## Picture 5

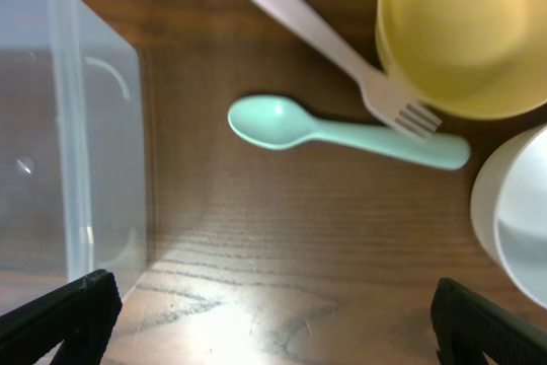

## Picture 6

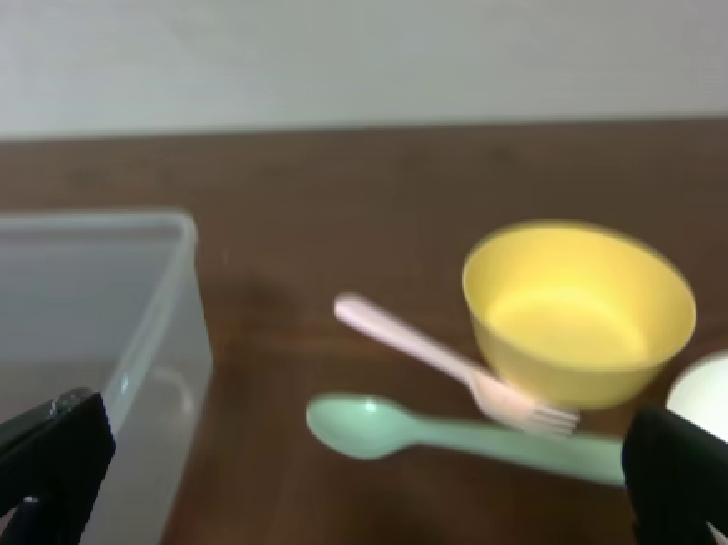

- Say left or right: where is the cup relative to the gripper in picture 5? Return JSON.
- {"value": "right"}
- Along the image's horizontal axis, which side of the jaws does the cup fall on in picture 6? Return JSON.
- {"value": "right"}
